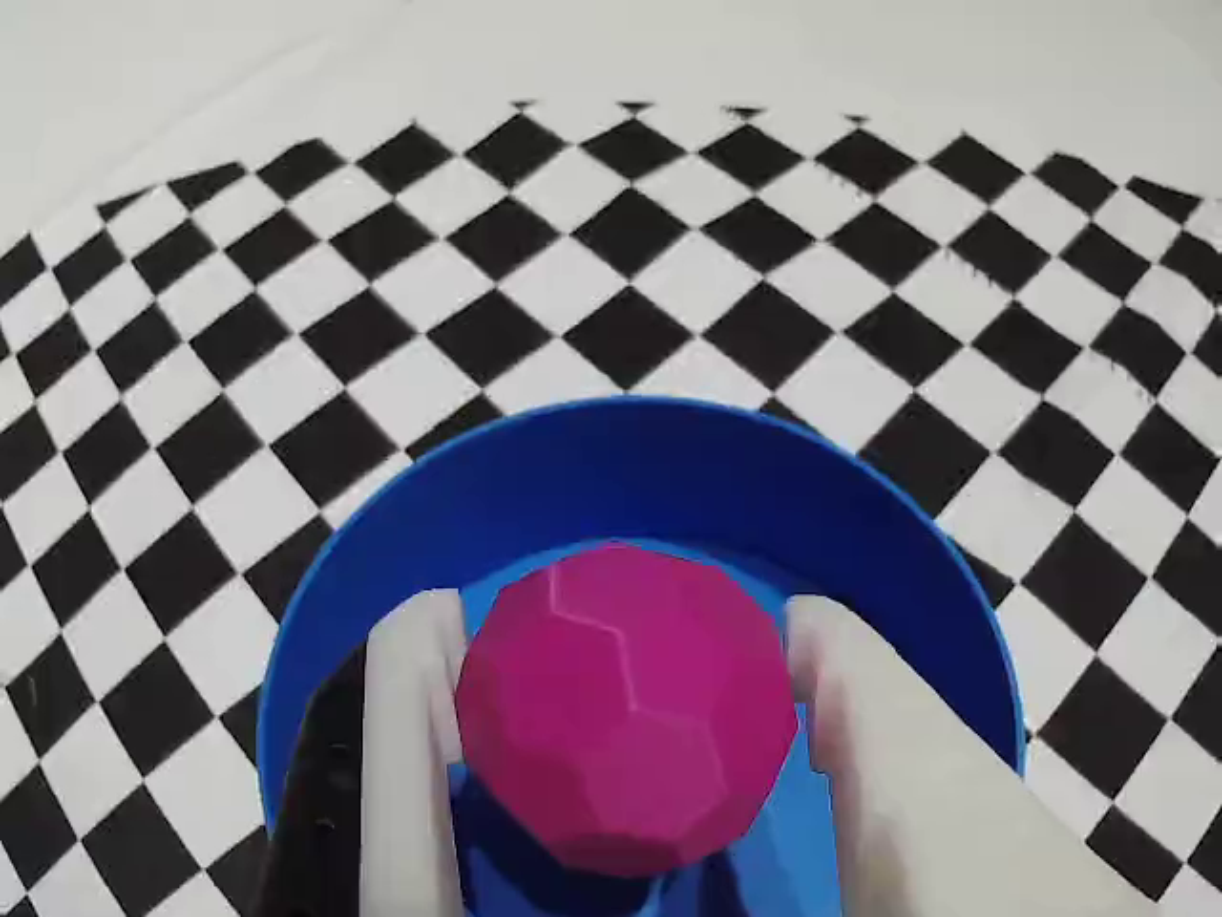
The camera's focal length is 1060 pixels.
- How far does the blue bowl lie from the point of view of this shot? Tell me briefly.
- In this image, the depth of the blue bowl is roughly 0.167 m.
